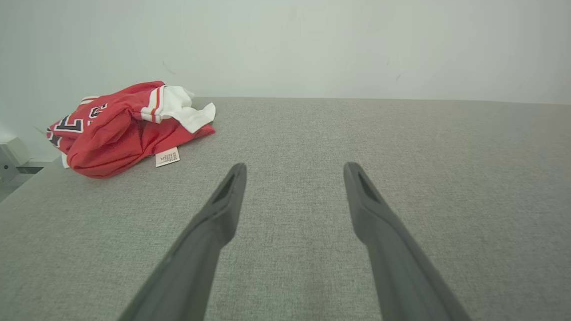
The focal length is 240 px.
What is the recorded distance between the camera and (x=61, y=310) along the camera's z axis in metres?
0.170

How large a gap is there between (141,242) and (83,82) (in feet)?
2.254

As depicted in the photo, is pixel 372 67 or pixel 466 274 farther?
pixel 372 67

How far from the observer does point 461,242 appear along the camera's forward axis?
0.640ft

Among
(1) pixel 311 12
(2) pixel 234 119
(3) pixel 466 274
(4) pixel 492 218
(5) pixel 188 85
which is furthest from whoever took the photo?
(5) pixel 188 85

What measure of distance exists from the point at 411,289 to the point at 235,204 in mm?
61

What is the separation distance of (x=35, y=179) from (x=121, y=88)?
453 mm

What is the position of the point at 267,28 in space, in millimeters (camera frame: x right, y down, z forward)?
(-43, -314, 572)

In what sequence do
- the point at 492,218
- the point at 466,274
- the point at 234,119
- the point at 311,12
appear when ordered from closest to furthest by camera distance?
the point at 466,274
the point at 492,218
the point at 234,119
the point at 311,12

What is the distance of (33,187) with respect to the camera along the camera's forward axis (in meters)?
0.282

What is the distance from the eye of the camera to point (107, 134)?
25.6 cm

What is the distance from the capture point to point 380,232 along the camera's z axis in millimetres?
75

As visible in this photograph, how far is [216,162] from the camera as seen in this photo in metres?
0.287

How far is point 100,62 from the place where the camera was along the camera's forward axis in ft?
2.063

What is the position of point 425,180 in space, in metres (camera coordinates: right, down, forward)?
(0.148, 0.021, 0.251)

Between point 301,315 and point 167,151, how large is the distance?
0.812ft

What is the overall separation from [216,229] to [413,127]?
1.132 ft

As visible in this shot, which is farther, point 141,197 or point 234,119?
point 234,119

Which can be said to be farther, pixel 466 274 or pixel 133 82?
pixel 133 82

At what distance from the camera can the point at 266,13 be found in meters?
0.556

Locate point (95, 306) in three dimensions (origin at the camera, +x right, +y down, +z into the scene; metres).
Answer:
(-0.139, 0.107, 0.172)

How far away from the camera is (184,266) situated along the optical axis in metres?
0.062

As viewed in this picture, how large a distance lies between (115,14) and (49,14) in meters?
0.172
